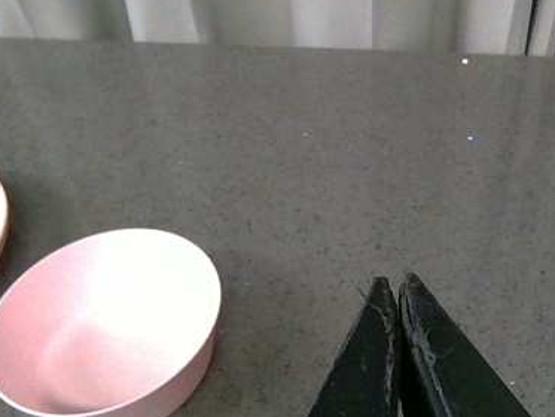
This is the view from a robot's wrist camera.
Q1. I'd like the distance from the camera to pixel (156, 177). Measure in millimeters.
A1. Approx. 495 millimeters

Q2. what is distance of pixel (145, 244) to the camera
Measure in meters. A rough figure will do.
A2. Approx. 0.38 meters

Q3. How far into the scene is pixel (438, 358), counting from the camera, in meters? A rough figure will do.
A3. Approx. 0.08 meters

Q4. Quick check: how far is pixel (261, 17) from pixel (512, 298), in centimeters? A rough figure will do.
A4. Approx. 45 centimeters

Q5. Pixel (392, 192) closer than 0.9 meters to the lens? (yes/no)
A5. Yes

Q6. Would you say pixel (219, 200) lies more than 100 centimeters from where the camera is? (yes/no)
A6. No

